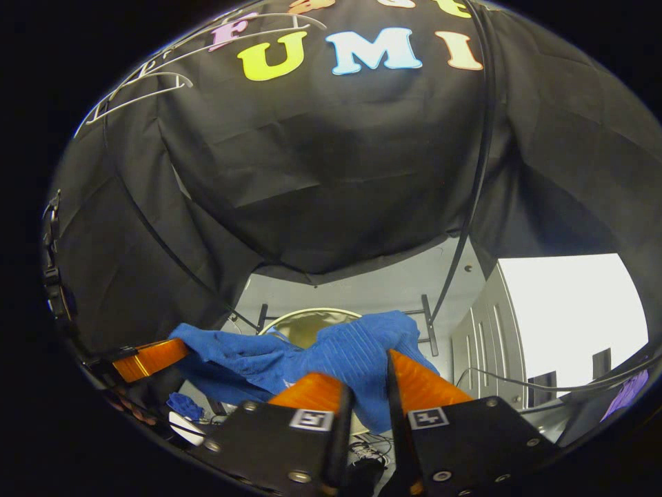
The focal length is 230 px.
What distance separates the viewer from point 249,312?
1.17 m

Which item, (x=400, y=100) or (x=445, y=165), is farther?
(x=445, y=165)

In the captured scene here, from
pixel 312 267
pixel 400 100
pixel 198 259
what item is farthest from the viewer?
pixel 312 267

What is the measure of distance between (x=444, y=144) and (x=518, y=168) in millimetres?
424

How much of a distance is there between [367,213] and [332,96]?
0.65 m

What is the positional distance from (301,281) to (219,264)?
1.647 feet

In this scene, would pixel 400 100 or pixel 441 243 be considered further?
pixel 441 243

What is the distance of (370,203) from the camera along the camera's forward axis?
3.350 feet

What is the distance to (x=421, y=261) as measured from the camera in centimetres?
117.4

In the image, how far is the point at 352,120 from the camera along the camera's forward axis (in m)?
0.76

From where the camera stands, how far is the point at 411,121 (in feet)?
2.41

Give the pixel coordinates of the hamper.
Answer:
(302, 319)

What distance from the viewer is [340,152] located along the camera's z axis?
0.86 metres

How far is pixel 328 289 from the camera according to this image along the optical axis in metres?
1.18

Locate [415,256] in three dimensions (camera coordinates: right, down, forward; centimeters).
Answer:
(48.5, 5.1, 121.0)

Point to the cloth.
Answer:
[354,359]

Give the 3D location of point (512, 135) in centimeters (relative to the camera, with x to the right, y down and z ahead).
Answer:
(83.2, -64.4, 66.3)

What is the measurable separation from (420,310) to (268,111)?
1232 mm

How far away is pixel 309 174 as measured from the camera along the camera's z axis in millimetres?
936
